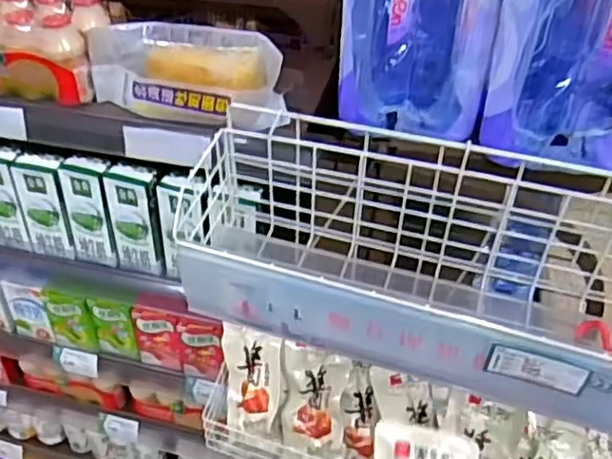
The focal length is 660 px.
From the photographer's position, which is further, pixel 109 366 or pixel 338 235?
pixel 109 366

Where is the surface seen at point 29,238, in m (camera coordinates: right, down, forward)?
(-0.339, 0.010, 0.782)

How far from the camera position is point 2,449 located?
1.21 m

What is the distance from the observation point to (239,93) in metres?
0.64

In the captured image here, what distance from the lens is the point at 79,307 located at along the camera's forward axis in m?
0.85

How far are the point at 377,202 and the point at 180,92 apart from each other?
24.2cm

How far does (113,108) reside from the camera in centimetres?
70.6

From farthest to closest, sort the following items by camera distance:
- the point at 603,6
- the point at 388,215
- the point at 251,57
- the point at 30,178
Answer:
the point at 30,178 > the point at 251,57 > the point at 388,215 > the point at 603,6

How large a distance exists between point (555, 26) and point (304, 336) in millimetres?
277

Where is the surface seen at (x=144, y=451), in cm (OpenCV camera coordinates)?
(-27.6, 38.2, 110.1)

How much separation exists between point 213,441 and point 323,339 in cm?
27.0

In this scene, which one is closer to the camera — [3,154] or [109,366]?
[3,154]

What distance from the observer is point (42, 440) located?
1.16 metres

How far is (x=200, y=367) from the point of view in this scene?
2.857ft

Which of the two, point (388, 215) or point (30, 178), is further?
point (30, 178)

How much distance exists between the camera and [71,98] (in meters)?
0.69

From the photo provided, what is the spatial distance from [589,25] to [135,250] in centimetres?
52.7

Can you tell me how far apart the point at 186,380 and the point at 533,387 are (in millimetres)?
539

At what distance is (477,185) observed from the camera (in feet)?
1.67

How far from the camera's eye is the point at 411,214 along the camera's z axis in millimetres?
543

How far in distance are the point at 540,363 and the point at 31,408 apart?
97.2cm

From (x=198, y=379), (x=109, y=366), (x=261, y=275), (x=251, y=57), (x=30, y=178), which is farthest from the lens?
(x=109, y=366)

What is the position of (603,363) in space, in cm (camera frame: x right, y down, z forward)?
(18.6, 8.4, 42.5)
